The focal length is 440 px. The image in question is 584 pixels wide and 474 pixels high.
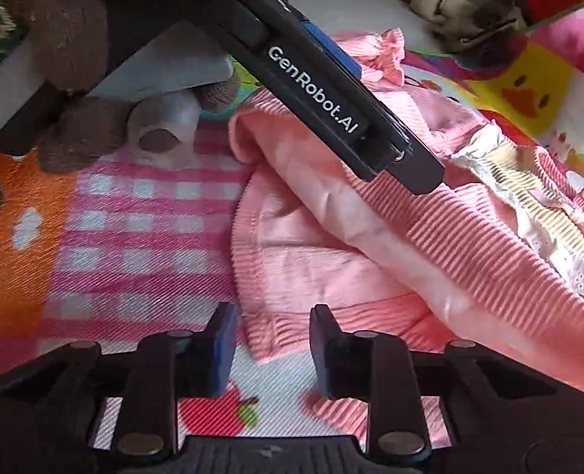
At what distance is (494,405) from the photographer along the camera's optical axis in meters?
0.07

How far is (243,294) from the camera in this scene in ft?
0.69

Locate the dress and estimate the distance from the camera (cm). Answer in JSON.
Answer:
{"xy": [384, 236], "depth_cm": 22.1}

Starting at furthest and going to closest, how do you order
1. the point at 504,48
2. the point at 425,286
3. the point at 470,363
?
the point at 504,48
the point at 425,286
the point at 470,363

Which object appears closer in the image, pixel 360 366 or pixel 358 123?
pixel 360 366

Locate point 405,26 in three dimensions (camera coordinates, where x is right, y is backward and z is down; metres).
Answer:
(0.274, -0.946, -0.493)

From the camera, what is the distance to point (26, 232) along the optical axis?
0.20 metres

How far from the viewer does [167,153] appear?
0.18m

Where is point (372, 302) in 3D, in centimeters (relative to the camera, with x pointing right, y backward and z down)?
(4.1, -22.5, 3.4)

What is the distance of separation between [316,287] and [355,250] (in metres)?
0.03

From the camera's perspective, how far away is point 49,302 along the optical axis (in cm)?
17.7

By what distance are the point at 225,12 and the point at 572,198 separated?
380mm

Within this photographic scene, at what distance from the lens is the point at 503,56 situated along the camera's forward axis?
2.535 ft

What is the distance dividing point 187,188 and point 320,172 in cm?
7.9

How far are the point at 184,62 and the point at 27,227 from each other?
12.3 centimetres

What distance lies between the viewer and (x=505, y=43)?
0.77m

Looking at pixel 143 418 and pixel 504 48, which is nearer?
pixel 143 418

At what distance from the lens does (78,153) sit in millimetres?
167

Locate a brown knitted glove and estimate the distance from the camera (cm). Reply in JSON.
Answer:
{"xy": [70, 35], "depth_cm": 12.6}
